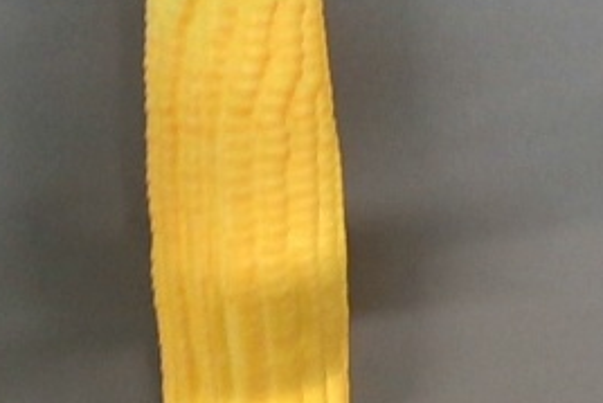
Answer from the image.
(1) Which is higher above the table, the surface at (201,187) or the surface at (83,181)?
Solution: the surface at (201,187)
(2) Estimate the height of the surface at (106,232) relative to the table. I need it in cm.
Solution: approximately 0.0 centimeters
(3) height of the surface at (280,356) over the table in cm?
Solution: approximately 3.7 centimeters
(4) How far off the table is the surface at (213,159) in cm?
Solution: approximately 3.6 centimeters
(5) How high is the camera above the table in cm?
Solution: approximately 23.0 centimeters
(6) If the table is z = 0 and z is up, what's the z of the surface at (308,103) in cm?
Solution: approximately 2.7 centimeters
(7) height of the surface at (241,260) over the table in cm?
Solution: approximately 3.7 centimeters
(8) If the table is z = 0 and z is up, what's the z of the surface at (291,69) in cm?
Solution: approximately 3.0 centimeters
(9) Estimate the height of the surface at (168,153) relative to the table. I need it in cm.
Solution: approximately 3.2 centimeters
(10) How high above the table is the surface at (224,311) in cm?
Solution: approximately 3.9 centimeters
